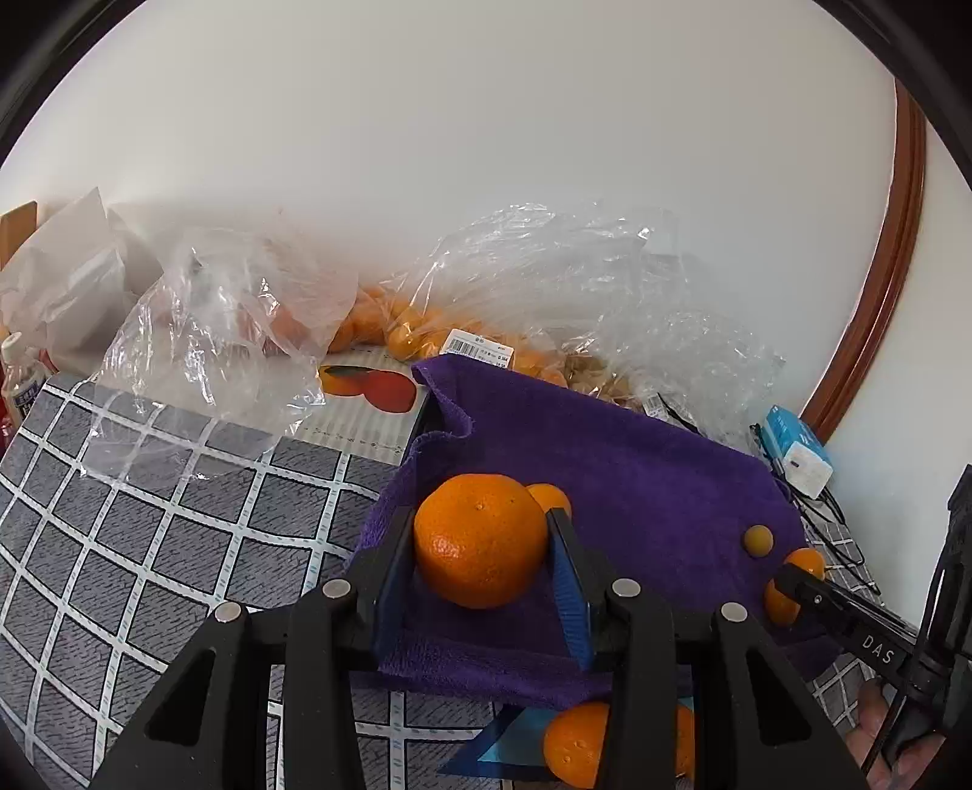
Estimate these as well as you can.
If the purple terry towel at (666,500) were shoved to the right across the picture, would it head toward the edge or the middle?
The edge.
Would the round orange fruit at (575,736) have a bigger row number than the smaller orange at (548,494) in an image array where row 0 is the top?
Yes.
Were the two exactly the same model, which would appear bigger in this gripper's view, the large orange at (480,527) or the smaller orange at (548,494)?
The large orange.
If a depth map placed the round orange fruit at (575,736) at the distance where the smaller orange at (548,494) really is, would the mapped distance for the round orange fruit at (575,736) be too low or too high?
Too high.
